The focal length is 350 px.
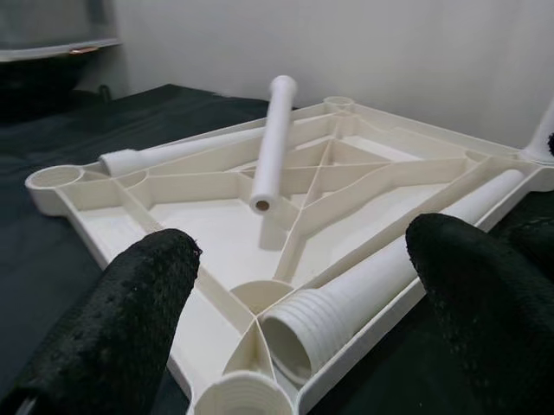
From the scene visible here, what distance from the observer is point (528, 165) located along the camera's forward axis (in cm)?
42.0

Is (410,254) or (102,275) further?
(410,254)

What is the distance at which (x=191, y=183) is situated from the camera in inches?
14.68

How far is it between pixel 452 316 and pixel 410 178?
372mm

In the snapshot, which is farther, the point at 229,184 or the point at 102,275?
the point at 229,184

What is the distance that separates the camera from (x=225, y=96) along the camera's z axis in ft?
2.499

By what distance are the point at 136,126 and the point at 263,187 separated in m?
0.377

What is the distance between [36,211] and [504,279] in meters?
0.400

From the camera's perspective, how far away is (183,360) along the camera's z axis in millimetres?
198

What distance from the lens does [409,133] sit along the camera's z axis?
0.529 metres

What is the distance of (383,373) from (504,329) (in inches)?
6.92

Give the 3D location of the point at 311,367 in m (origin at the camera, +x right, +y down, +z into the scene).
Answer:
(0.018, 0.086, 0.185)

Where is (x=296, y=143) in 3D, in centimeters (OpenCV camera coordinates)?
(2.7, -8.8, 50.6)

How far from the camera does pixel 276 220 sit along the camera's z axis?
330 millimetres

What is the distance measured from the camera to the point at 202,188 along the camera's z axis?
376mm

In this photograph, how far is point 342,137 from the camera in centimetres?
56.4

